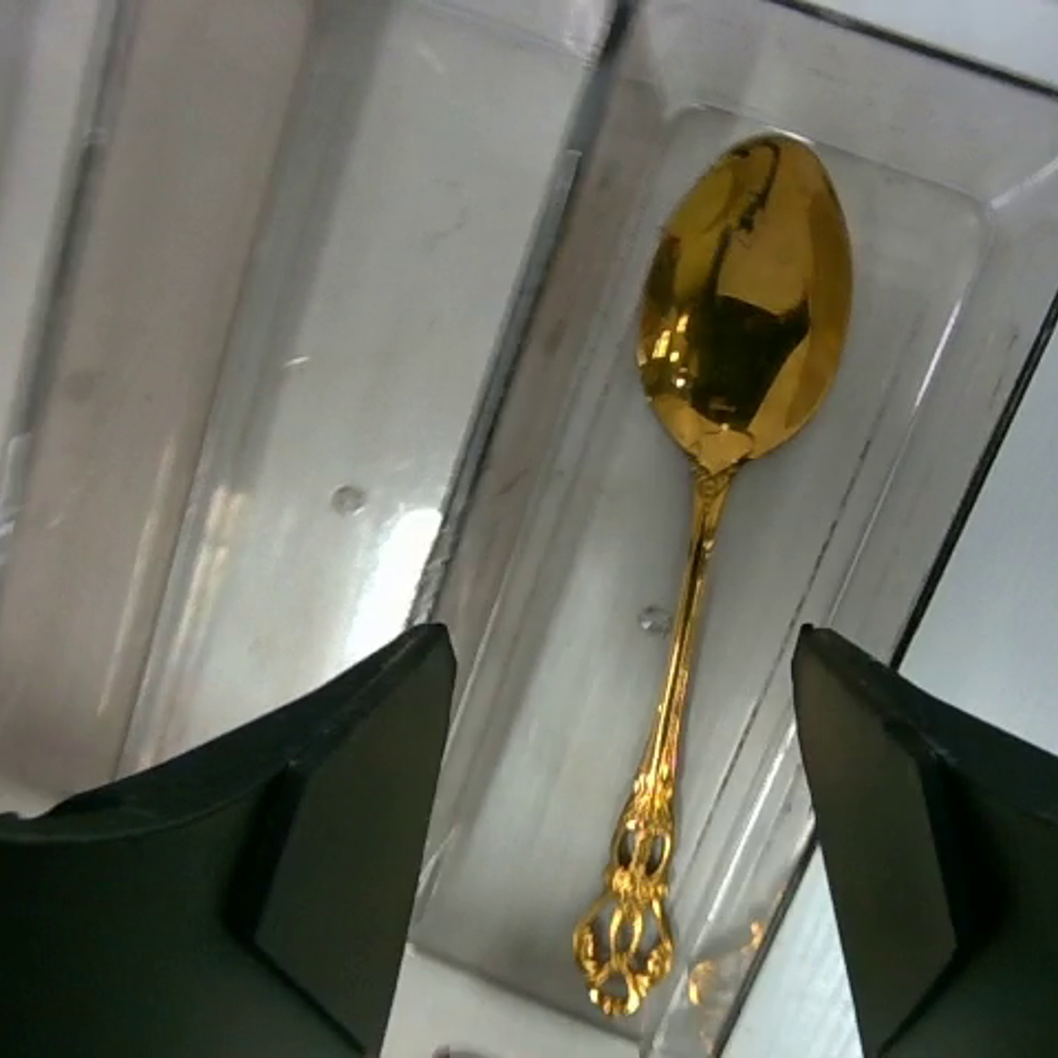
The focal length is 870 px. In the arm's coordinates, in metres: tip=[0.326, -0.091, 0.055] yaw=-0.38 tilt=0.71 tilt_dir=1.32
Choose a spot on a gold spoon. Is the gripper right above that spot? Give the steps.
Gold spoon: pixel (746, 307)
Spot straight below the gripper: (649, 577)
Offset right in the image ≈ 0.022 m
Offset up in the image ≈ 0.058 m
Image right, in the arm's axes = (cos(yaw), sin(yaw)) = (cos(-0.38), sin(-0.38)) = (0.929, -0.371)
Image up, in the arm's axes = (-sin(yaw), cos(yaw)) = (0.371, 0.929)
Move = offset right * image right + offset up * image up = 0.022 * (0.929, -0.371) + 0.058 * (0.371, 0.929) = (0.042, 0.046) m
Goal = tip + move = (0.326, -0.091) + (0.042, 0.046) = (0.368, -0.045) m
Length of the move = sqrt(0.042^2 + 0.046^2) = 0.062 m
Lined up (within 0.02 m)? 0.062 >= 0.02, so no
